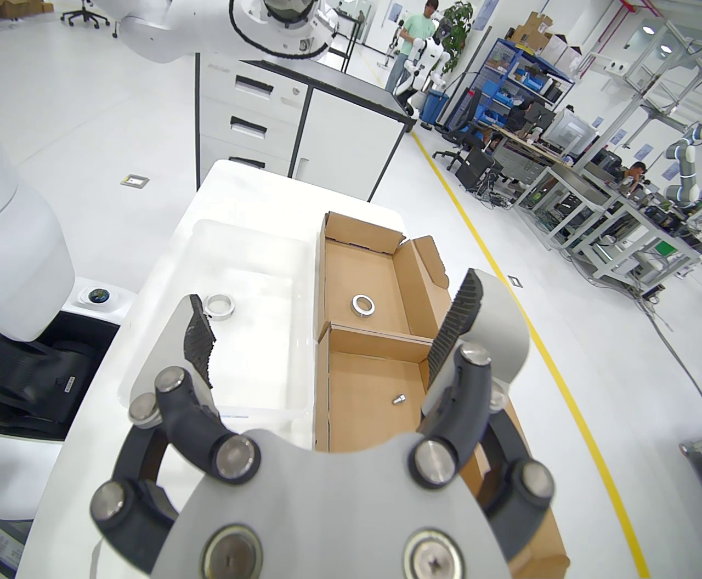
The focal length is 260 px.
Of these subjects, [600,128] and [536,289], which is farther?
[600,128]

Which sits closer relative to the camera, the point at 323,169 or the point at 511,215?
the point at 323,169

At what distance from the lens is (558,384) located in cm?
166.5

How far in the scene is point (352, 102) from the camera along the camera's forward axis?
35.79 inches

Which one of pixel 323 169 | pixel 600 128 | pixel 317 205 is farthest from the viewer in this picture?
pixel 600 128

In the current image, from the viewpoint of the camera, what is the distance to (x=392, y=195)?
8.787 feet

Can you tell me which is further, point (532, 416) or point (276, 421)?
point (532, 416)

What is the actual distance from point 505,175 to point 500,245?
5.111 ft

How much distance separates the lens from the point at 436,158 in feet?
13.114

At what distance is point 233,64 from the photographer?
0.820 m

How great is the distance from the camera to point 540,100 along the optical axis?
4.030 meters

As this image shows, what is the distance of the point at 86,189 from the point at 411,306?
77.40 inches

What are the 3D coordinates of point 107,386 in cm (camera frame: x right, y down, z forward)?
(-28.7, 13.3, 31.9)

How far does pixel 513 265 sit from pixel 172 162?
3.100 meters

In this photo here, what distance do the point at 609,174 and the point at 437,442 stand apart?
545.7 centimetres

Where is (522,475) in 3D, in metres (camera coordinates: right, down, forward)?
(0.048, 0.051, 0.064)

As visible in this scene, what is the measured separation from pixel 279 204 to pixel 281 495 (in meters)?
0.703

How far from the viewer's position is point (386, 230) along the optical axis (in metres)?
0.677

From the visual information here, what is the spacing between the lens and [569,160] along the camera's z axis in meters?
3.667

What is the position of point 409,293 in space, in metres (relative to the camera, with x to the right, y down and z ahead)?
(0.163, 0.032, 0.606)

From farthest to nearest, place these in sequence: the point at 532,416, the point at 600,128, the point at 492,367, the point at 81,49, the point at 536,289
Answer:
1. the point at 600,128
2. the point at 81,49
3. the point at 536,289
4. the point at 532,416
5. the point at 492,367

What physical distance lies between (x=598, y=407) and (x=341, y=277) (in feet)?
7.272

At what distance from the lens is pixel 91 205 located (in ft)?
4.719
